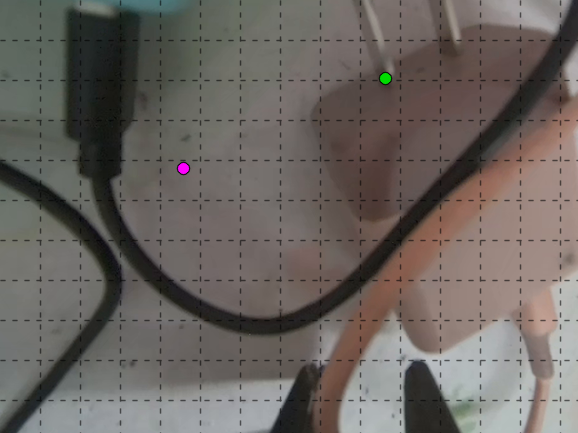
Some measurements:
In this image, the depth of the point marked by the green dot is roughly 78 mm.
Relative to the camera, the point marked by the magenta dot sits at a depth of 85 mm.
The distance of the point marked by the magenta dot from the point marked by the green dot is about 41 mm.
